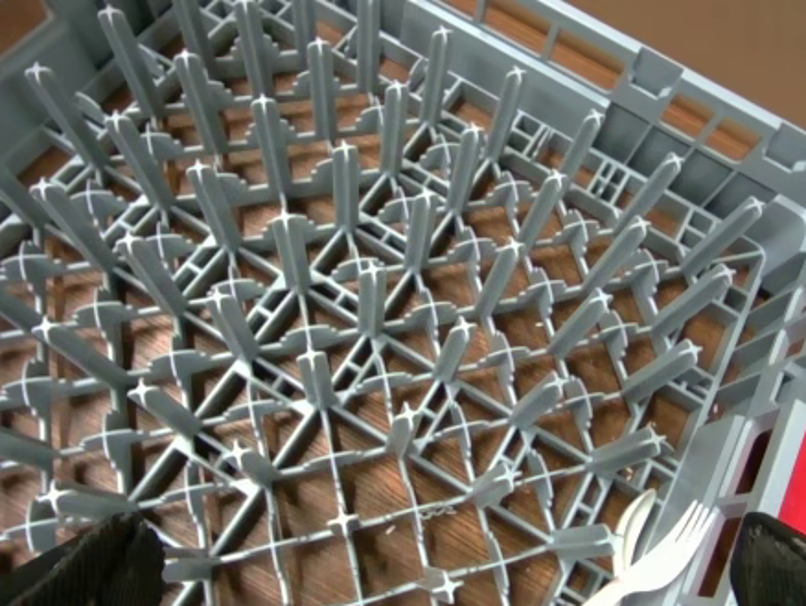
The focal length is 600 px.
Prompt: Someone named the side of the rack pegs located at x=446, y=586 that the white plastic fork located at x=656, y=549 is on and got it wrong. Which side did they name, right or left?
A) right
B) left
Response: B)

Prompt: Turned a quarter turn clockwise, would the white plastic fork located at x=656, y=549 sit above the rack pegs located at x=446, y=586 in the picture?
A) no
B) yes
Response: A)

